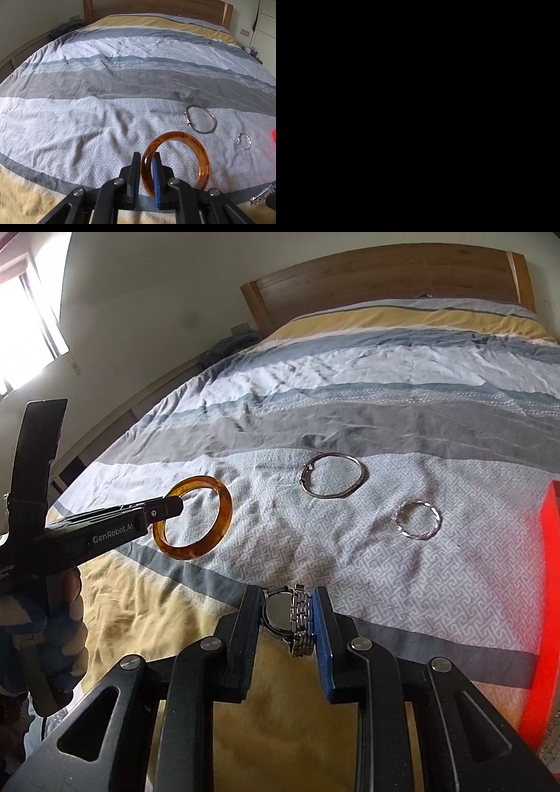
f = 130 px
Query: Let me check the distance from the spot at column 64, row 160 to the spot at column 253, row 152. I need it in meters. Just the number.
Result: 0.340
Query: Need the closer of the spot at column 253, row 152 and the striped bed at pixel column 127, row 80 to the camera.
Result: spot at column 253, row 152
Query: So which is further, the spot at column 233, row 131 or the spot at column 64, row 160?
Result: spot at column 233, row 131
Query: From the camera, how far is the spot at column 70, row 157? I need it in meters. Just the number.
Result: 0.175
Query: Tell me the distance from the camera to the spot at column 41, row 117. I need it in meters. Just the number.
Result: 0.238
